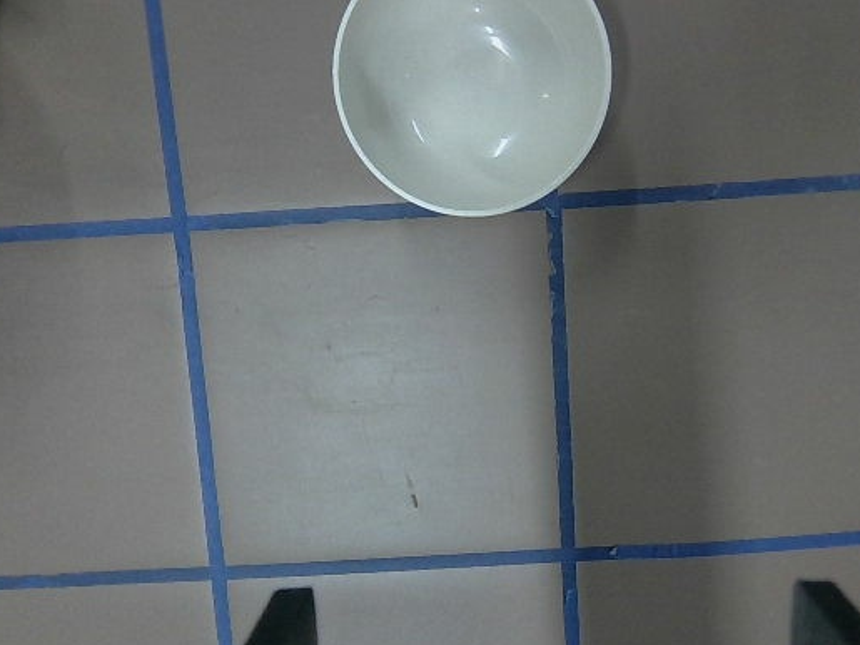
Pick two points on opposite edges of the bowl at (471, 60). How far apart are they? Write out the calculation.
Real size ≈ 15.3 cm
Edges: (333, 71), (610, 71)
Apparent size = 610 - 333 = 277 px
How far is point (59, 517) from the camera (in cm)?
52.6
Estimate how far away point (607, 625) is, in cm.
53.5
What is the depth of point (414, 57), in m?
0.472
